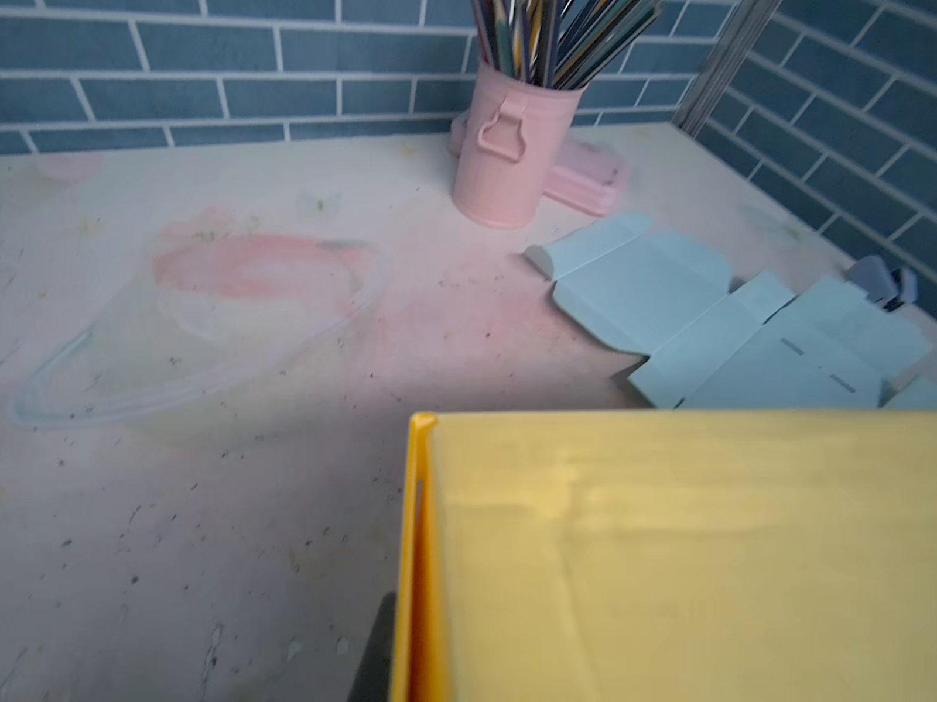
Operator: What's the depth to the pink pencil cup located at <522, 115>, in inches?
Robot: Around 12.7 in
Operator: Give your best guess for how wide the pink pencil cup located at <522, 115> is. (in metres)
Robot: Around 0.085 m
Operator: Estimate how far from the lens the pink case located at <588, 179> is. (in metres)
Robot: Around 0.425 m
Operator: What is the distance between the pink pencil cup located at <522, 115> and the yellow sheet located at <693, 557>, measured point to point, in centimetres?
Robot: Around 34.3 cm
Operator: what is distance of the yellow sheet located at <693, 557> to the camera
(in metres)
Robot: Around 0.078 m
